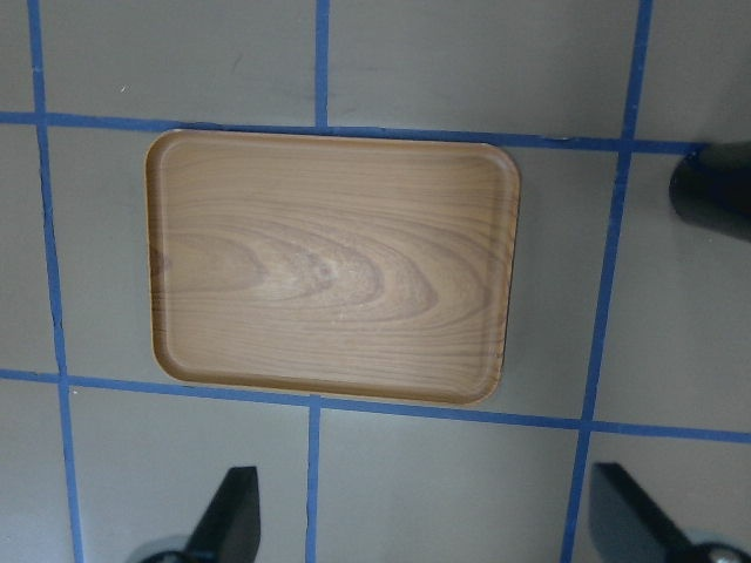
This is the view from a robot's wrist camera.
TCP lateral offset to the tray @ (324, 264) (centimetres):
left: 5.9
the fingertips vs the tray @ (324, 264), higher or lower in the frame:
lower
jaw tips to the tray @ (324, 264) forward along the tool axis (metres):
0.310
